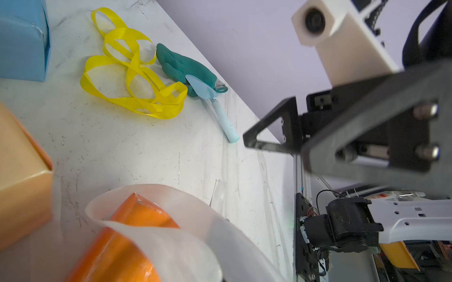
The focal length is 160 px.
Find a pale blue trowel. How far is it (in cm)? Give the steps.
Position in the image: (204, 91)
Endpoints: (194, 76), (238, 139)
Size in the image = sqrt((238 - 194)**2 + (139 - 76)**2) = 77 px
Actual size ~ 18.8 cm
Depth = focal length * actual size / size in the image = 160 * 18.8 / 77 = 39.1 cm
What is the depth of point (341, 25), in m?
0.117
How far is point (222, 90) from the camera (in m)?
0.464
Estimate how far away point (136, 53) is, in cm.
30.2
